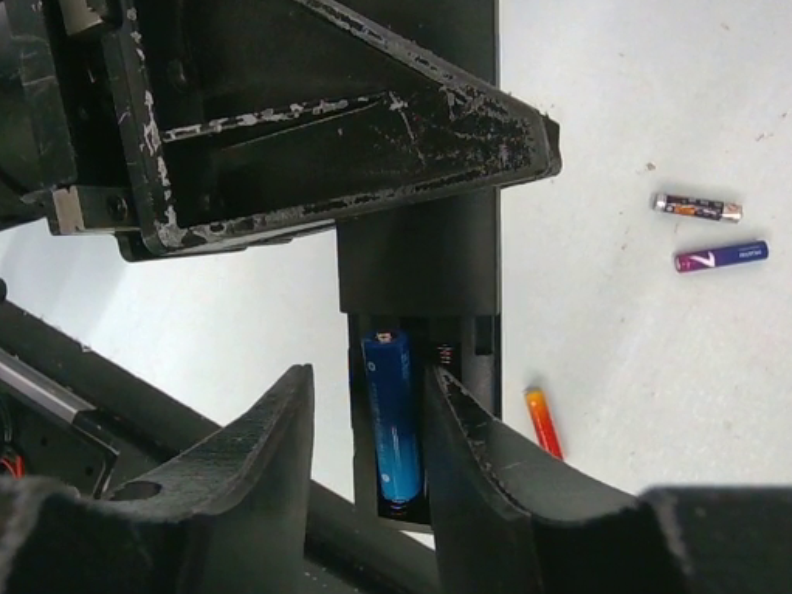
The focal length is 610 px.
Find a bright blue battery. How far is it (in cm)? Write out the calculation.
Position in the image: (385, 349)
Edges: (383, 333), (405, 502)
Size in the image = √((405 − 383)² + (502 − 333)²) = 170 px
Real size ≈ 4.1 cm
Distance = focal length × real size / size in the image = 610 × 4.1 / 170 = 14.7 cm
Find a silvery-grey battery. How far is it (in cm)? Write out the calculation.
Position in the image: (673, 205)
Edges: (655, 201), (742, 214)
Size in the image = √((742 − 655)² + (214 − 201)²) = 88 px
Real size ≈ 4.4 cm
Distance = focal length × real size / size in the image = 610 × 4.4 / 88 = 30.5 cm
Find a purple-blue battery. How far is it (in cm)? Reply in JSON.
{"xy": [754, 252], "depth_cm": 31.2}
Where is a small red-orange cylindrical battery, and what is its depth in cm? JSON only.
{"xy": [543, 430], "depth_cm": 33.1}
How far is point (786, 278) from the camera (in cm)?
31.4
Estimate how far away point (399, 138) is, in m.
0.123
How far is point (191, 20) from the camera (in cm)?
13.3
